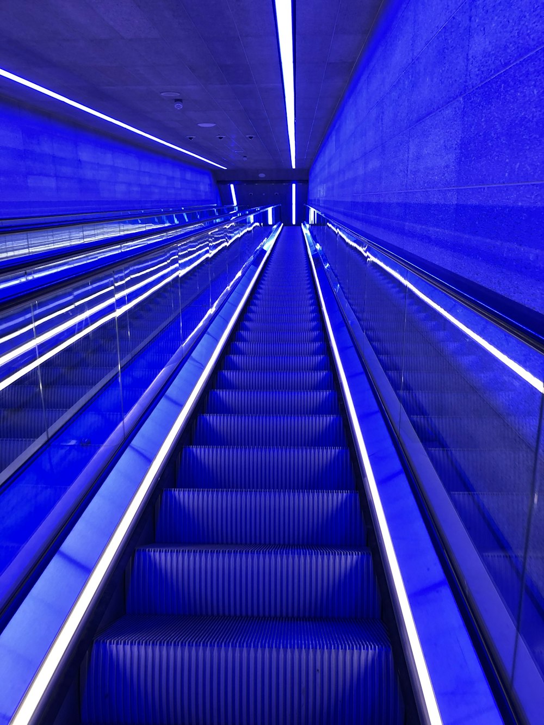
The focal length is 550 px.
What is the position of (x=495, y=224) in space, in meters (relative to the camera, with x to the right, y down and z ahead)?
(1.36, -0.84, 3.37)

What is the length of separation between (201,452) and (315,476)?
79 cm

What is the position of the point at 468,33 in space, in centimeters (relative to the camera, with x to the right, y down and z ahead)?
(135, -227, 382)

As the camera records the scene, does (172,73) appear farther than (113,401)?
Yes

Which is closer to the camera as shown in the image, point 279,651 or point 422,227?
point 279,651

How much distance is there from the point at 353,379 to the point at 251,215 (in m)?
8.56

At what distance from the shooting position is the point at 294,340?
6.55m

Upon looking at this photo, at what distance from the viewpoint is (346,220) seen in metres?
12.8

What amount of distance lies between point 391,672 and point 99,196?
16499 mm

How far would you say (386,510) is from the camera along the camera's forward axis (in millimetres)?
2637

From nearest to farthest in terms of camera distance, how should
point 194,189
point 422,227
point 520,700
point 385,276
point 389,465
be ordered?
point 520,700 → point 389,465 → point 385,276 → point 422,227 → point 194,189

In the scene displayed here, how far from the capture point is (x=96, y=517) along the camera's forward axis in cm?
259

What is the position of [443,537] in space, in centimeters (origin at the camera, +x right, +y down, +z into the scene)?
(69, 70, 223)

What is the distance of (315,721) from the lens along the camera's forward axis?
2.21 metres

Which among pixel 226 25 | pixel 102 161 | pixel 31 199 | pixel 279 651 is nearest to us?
pixel 279 651

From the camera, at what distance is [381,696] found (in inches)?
87.1

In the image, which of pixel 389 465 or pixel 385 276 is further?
pixel 385 276

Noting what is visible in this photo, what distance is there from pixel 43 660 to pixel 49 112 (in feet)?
45.8

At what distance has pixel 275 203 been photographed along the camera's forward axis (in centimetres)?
3941

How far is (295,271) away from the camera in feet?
37.9

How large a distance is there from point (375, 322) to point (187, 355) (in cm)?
175

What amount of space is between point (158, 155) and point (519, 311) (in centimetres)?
2328

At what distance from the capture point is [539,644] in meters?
1.43
